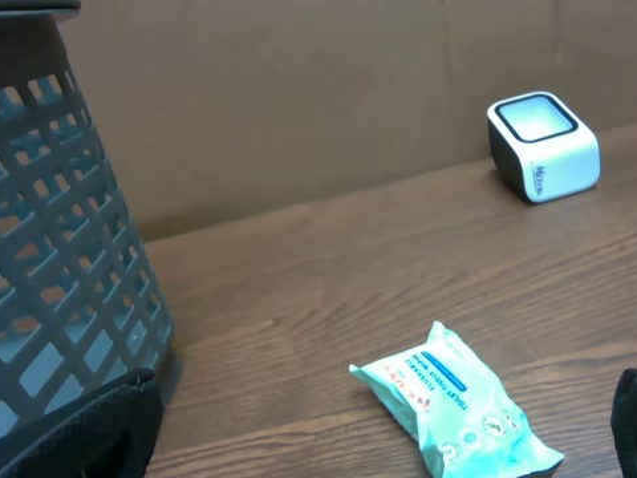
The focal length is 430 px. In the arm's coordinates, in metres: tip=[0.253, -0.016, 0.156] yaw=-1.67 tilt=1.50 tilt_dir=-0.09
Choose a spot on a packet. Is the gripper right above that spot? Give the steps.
Packet: at (435, 385)
Spot straight below the gripper: below the image
Offset right in the image: about 0.008 m
Offset up in the image: about 0.116 m
Image right, in the arm's axes = (cos(yaw), sin(yaw)) = (cos(-1.67), sin(-1.67)) = (-0.099, -0.995)
Image up, in the arm's axes = (-sin(yaw), cos(yaw)) = (0.995, -0.099)
Move = offset right * image right + offset up * image up = 0.008 * (-0.099, -0.995) + 0.116 * (0.995, -0.099) = (0.115, -0.019) m
Target = tip + move = (0.253, -0.016) + (0.115, -0.019) = (0.368, -0.035) m
Distance to move = sqrt(0.115^2 + (-0.019)^2) = 0.117 m
Lined up (within 0.02 m)? 0.117 >= 0.02, so no
